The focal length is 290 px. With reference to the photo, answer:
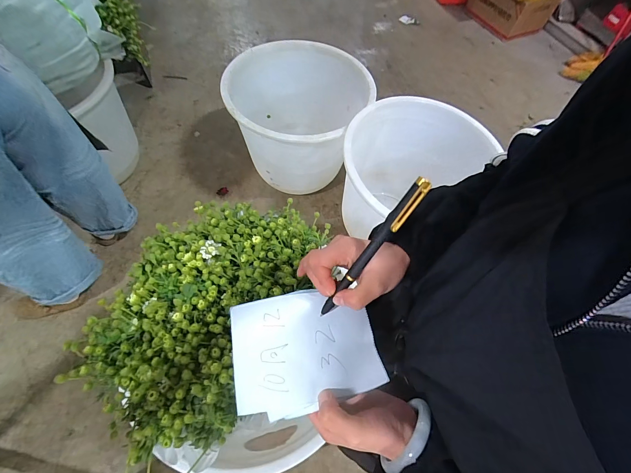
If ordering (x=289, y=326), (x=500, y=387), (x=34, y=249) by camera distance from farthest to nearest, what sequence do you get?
(x=34, y=249) > (x=289, y=326) > (x=500, y=387)

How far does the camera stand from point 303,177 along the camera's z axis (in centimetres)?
136.0

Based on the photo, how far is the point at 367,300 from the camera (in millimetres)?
267

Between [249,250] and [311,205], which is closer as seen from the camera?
[249,250]

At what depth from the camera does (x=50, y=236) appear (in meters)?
1.001

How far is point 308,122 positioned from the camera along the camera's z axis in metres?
1.659

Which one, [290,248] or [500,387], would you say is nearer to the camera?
[500,387]

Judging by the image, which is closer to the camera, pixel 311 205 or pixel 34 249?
pixel 34 249

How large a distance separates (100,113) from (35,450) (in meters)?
1.423

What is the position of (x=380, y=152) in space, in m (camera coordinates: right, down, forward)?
(0.305, -0.391, 1.371)

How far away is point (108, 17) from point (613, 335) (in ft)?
5.763

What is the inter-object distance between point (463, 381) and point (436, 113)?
1279mm

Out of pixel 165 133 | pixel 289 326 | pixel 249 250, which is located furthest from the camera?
pixel 165 133

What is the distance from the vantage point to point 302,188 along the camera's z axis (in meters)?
1.474

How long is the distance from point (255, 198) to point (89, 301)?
884mm

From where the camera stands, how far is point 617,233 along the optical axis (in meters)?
0.162

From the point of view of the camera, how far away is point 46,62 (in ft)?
3.845

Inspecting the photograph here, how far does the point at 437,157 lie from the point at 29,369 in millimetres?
1970

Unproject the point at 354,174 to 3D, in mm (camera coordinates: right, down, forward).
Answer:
(135, -212, 1007)

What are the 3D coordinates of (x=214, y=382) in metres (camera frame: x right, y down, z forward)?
(-0.151, 0.217, 0.438)

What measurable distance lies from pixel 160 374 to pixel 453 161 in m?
1.431

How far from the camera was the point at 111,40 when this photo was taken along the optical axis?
126.2 centimetres

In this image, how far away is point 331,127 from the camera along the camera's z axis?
167.6 cm
